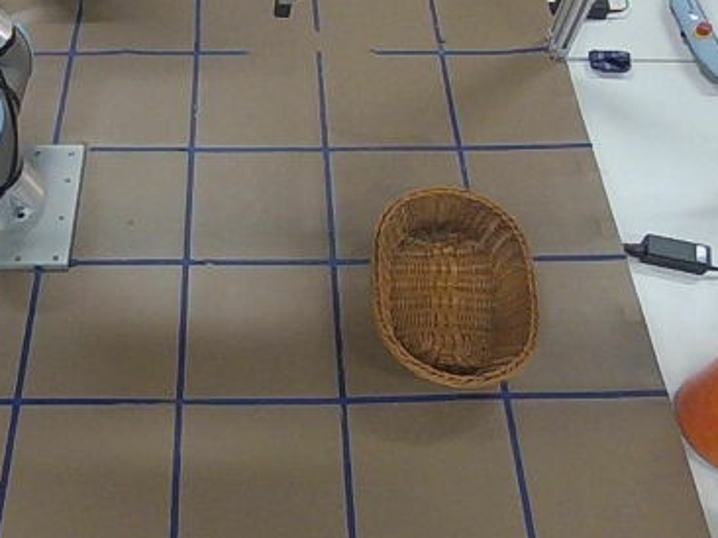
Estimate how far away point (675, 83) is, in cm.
148.0
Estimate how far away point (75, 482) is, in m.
1.006
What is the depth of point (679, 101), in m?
1.457
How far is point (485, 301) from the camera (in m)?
1.125
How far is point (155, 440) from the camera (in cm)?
103.5
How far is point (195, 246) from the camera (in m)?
1.200
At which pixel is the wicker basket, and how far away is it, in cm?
(456, 283), 113.9 cm
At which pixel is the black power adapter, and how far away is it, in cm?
(656, 252), 125.6 cm
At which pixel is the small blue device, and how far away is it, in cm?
(601, 61), 149.1 cm
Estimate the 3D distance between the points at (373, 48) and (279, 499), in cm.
90.6
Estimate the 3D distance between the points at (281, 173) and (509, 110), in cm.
44.9
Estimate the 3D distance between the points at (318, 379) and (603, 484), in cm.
41.6
